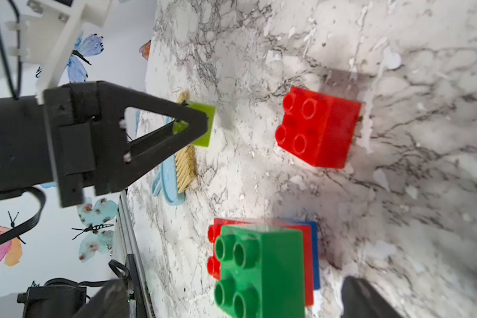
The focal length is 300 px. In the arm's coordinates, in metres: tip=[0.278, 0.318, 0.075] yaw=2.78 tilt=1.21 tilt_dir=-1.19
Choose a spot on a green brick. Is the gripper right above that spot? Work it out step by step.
Green brick: at (259, 278)
Where the gripper would land: (274, 293)
Error right in the picture ≈ -0.004 m
Error up in the picture ≈ 0.004 m
Picture right, in the arm's axes = (cos(yaw), sin(yaw)) = (cos(2.78), sin(2.78)) = (-0.935, 0.354)
Picture up, in the arm's axes = (-sin(yaw), cos(yaw)) = (-0.354, -0.935)
Move = error right × picture right + error up × picture up = -0.004 × (-0.935, 0.354) + 0.004 × (-0.354, -0.935) = (0.002, -0.005) m
Goal = tip + move = (0.278, 0.318) + (0.002, -0.005) = (0.280, 0.313) m
Length of the move = √(0.002² + (-0.005)²) = 0.005 m
Lined up (within 0.02 m)? 0.005 < 0.02, so yes
